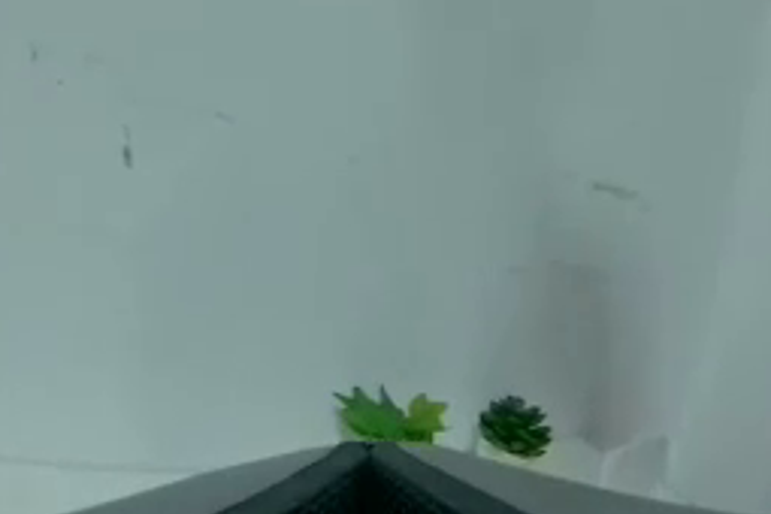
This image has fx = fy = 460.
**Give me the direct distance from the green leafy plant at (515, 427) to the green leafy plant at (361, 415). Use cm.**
15.0 cm

